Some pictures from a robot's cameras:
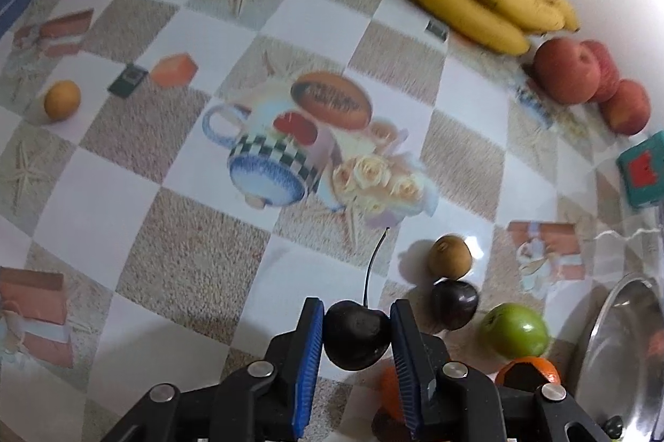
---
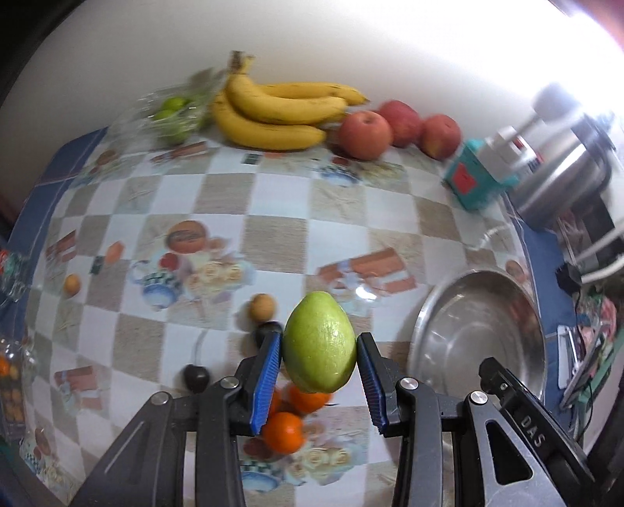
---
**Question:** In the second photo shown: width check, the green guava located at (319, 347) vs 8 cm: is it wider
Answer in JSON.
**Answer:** {"answer": false}

